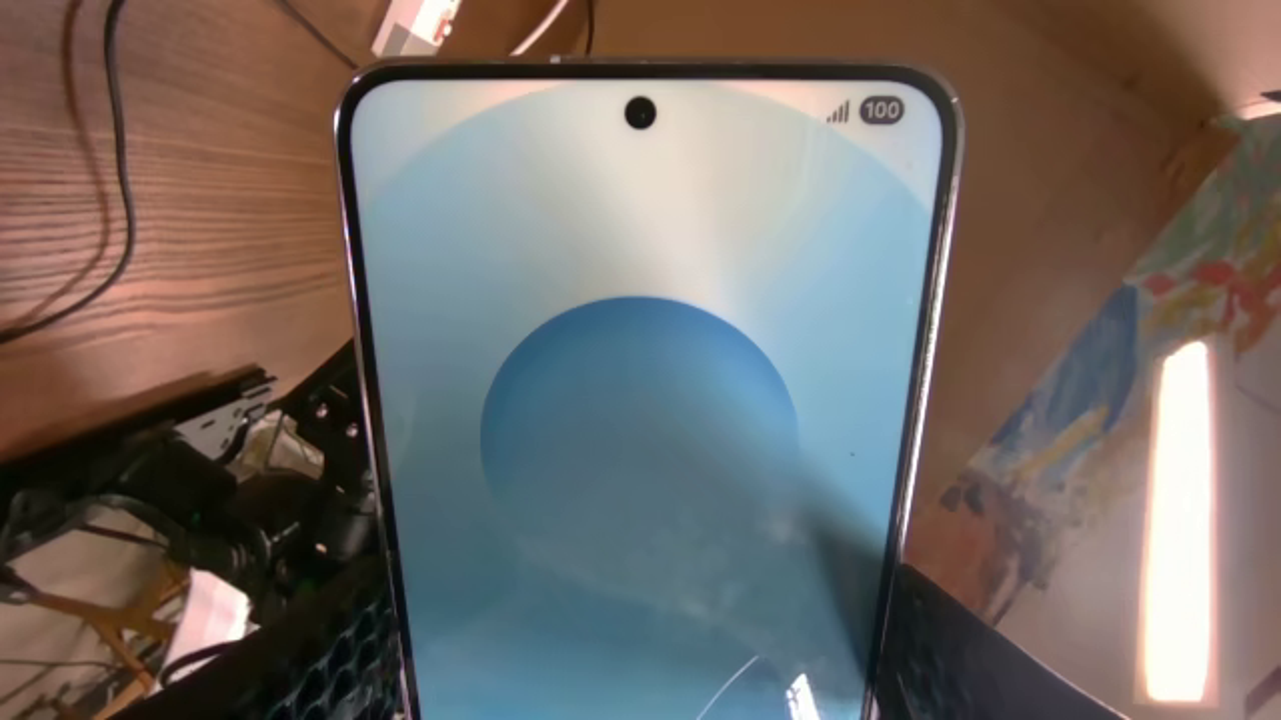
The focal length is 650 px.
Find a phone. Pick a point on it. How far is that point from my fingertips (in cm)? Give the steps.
Where the fingertips would meet: pixel (635, 591), depth ≈ 9.5 cm
Phone: pixel (647, 233), depth ≈ 7.6 cm
Ahead = object depth − fingertip depth = 7.6 − 9.5 = -1.9 cm
Right of the fingertips ≈ 0.2 cm
Down from the fingertips ≈ -4.9 cm
Distance = √(ahead² + right² + down²) = √((-1.9)² + 0.2² + (-4.9)²) = 5.3 cm
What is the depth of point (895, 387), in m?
0.081
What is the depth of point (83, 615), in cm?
187.2
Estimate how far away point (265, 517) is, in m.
0.468
